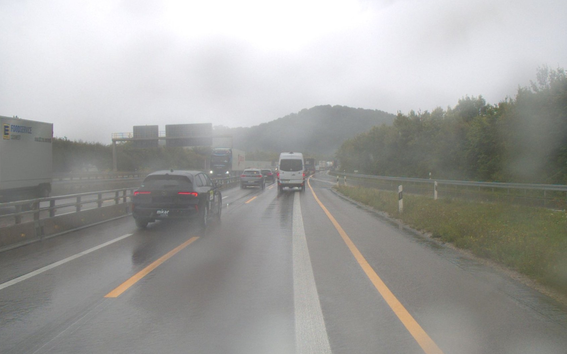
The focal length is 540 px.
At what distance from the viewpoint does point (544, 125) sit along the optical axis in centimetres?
3650

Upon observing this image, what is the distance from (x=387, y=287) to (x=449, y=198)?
62.2 feet

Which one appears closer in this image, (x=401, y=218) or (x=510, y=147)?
(x=401, y=218)

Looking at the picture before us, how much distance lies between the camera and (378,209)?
70.3 ft

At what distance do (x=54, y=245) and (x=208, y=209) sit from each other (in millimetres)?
3623

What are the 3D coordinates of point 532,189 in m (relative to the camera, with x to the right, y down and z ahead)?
(17.00, 0.80, 36.37)

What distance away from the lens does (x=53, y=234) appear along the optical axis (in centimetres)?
1220

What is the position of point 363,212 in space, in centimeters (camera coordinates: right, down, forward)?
(285, 122, 1916)

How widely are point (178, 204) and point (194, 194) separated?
0.42 metres

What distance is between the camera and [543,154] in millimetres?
36837

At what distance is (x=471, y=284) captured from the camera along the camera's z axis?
7.14m

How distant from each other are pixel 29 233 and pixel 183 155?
363 cm

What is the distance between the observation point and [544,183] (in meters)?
36.4

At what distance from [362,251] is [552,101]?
32.1m

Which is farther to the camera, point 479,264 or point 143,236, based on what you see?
point 143,236

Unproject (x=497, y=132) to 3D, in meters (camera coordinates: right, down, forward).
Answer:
(18.24, -3.60, 45.35)

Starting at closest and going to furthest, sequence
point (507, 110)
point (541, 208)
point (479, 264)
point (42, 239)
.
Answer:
1. point (479, 264)
2. point (42, 239)
3. point (541, 208)
4. point (507, 110)

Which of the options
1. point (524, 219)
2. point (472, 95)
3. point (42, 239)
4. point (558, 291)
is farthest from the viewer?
point (472, 95)

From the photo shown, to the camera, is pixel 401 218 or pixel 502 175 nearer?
pixel 401 218

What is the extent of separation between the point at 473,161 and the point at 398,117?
29671mm

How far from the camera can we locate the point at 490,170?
43516 millimetres

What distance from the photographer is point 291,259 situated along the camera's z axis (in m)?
8.97

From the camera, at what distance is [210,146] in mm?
12866
